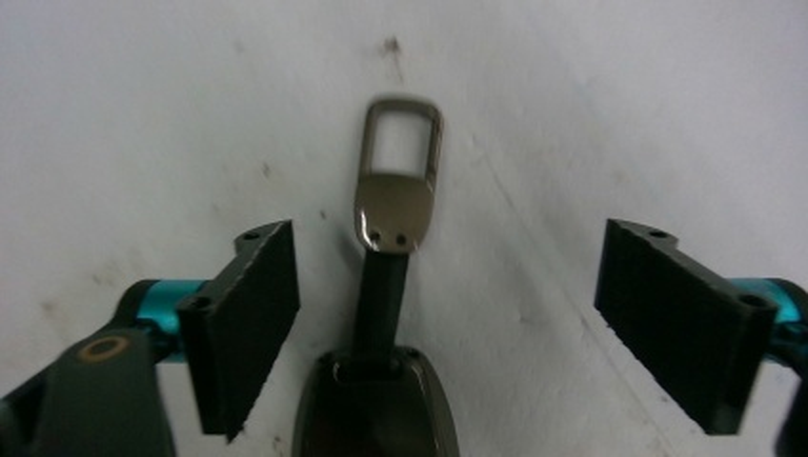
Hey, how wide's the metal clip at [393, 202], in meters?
0.020

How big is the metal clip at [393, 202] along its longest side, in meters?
0.042

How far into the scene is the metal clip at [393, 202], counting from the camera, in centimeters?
10.7

